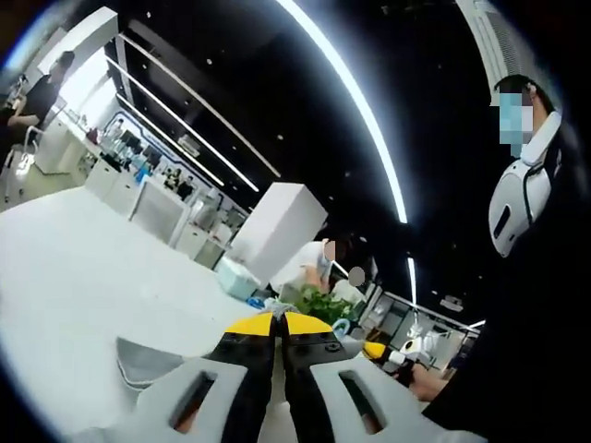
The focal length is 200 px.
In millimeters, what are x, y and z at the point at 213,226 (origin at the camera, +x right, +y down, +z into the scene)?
(-1383, 51, 3591)

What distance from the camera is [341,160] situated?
9.020ft

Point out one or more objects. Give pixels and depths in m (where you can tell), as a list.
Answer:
- grey towel [149, 362]
- potted plant [319, 301]: 0.877 m
- teal box [237, 275]: 0.910 m
- white table [82, 267]

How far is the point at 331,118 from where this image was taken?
2.192 m

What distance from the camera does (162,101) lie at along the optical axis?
3.585 m

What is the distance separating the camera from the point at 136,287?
387 mm

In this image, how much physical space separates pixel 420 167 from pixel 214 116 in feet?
12.486

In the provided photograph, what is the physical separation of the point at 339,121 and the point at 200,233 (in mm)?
2423

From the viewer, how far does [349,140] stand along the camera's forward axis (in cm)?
234.4

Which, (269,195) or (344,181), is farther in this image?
(269,195)

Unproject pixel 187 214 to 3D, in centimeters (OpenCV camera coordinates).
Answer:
(-57.3, -5.5, 104.6)

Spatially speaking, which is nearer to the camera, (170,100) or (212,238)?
(212,238)

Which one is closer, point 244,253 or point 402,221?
point 402,221

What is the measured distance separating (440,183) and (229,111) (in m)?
3.576

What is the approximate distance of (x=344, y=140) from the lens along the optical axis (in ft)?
7.857

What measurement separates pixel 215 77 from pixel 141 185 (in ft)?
8.461

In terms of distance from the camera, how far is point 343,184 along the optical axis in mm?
3189

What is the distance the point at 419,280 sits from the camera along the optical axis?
396.0 cm
